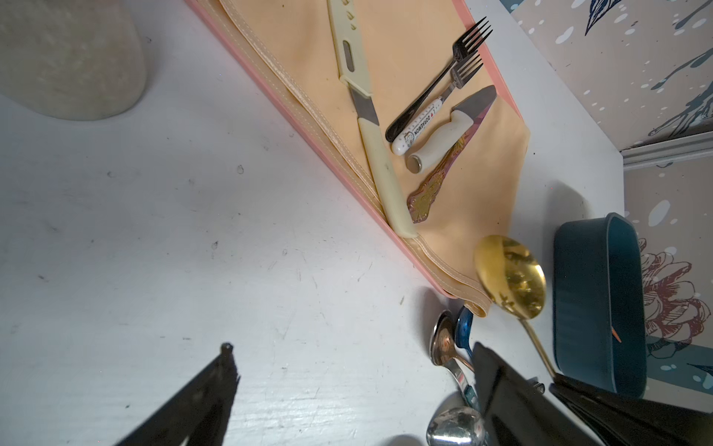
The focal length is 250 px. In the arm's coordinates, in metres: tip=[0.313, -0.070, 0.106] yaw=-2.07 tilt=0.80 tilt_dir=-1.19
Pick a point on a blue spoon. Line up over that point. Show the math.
Blue spoon: pixel (464, 322)
Where the gripper would land: (282, 311)
Error right in the image ~ 0.171 m
Error up in the image ~ -0.027 m
Image right, in the arm's axes = (cos(yaw), sin(yaw)) = (cos(-2.07), sin(-2.07)) = (-0.479, -0.878)
Image up, in the arm's axes = (-sin(yaw), cos(yaw)) = (0.878, -0.479)
Move = error right * image right + error up * image up = 0.171 * (-0.479, -0.878) + (-0.027) * (0.878, -0.479) = (-0.106, -0.137) m
New position = tip + move = (0.313, -0.070) + (-0.106, -0.137) = (0.207, -0.207) m
Length of the move = sqrt((-0.106)**2 + (-0.137)**2) = 0.173 m
Already lined up (within 0.02 m)? 0.173 >= 0.02, so no
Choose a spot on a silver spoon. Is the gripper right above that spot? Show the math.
Silver spoon: pixel (456, 426)
Where the gripper would land: (282, 311)
Error right in the image ~ 0.174 m
Error up in the image ~ -0.124 m
Image right, in the arm's axes = (cos(yaw), sin(yaw)) = (cos(-2.07), sin(-2.07)) = (-0.479, -0.878)
Image up, in the arm's axes = (-sin(yaw), cos(yaw)) = (0.878, -0.479)
Move = error right * image right + error up * image up = 0.174 * (-0.479, -0.878) + (-0.124) * (0.878, -0.479) = (-0.192, -0.093) m
New position = tip + move = (0.313, -0.070) + (-0.192, -0.093) = (0.121, -0.163) m
Length of the move = sqrt((-0.192)**2 + (-0.093)**2) = 0.213 m
Lined up (within 0.02 m)? 0.213 >= 0.02, so no
